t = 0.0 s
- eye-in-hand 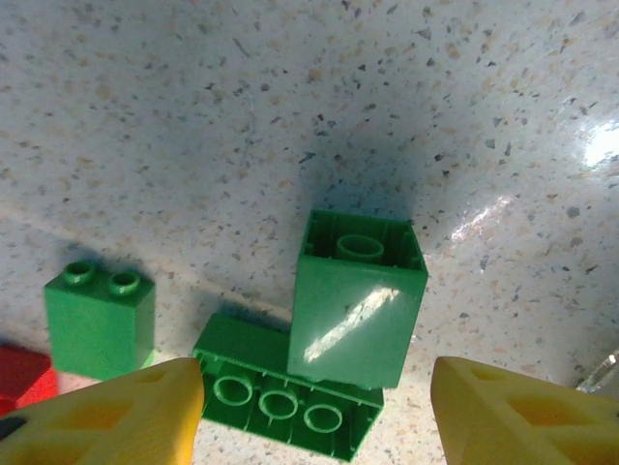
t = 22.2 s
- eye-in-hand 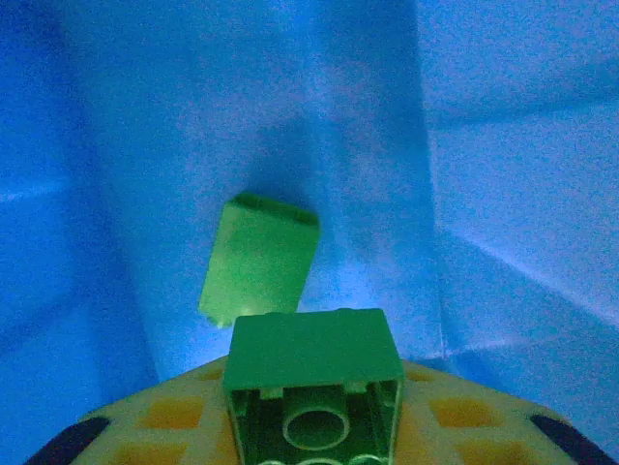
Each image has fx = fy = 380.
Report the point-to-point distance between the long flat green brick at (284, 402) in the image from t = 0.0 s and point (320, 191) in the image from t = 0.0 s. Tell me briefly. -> I'd say 0.075m.
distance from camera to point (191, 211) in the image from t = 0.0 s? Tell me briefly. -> It's roughly 0.123m from the lens.
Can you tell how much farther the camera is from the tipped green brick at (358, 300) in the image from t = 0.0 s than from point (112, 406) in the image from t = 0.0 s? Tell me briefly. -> Something like 0.024m.
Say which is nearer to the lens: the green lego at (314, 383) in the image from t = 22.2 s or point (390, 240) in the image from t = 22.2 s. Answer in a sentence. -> The green lego at (314, 383) in the image from t = 22.2 s is closer to the camera.
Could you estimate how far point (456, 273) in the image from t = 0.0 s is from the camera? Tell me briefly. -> 0.124m, roughly.
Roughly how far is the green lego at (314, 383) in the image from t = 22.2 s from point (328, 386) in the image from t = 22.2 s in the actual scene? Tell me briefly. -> Around 0.009m.
